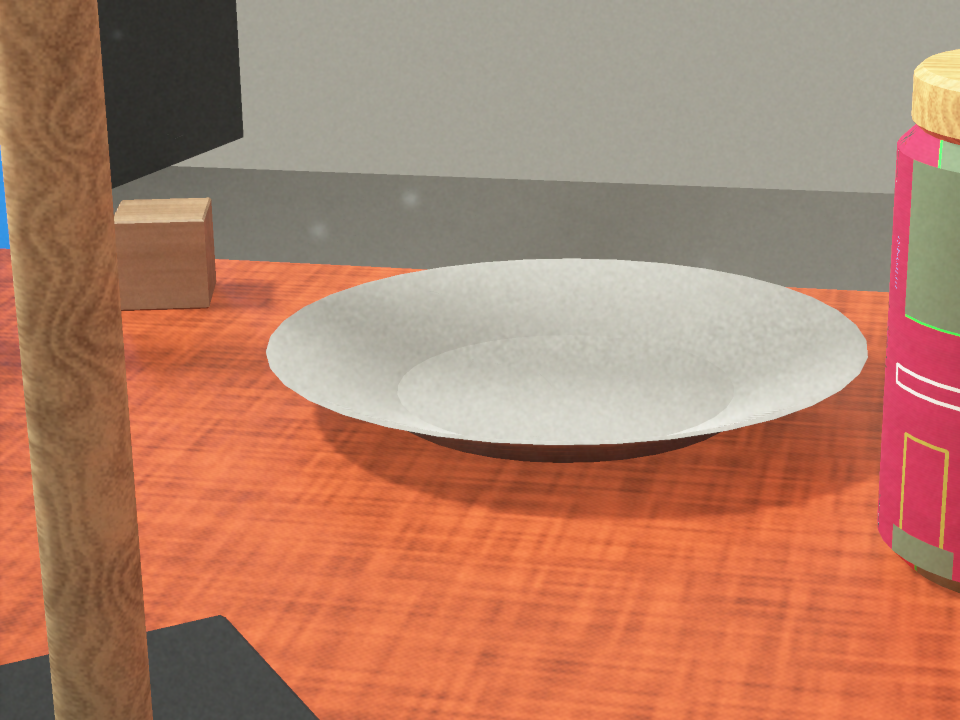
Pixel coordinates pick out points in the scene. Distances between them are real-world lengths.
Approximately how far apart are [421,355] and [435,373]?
0.056ft

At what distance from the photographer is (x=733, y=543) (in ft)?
1.704

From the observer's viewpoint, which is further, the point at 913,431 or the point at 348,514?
the point at 348,514

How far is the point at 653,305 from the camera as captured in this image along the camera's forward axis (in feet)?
2.254

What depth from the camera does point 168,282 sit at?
28.63 inches

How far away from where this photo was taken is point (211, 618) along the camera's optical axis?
0.447 meters

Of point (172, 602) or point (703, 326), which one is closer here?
point (172, 602)

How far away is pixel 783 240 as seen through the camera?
4.381m

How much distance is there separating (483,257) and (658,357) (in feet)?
11.933

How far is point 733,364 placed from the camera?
0.643m

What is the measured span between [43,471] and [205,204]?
0.401 metres

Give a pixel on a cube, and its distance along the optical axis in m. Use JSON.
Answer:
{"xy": [165, 253], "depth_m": 0.724}

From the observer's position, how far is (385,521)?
0.537 m

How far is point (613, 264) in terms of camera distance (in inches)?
27.89

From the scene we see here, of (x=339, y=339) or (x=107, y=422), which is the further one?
(x=339, y=339)

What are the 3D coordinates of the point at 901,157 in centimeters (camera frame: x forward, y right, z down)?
(47.5, 10.3, -4.9)

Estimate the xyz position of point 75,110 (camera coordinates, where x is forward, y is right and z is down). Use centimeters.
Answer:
(33.0, -6.9, -4.2)

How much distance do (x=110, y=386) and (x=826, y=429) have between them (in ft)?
1.005
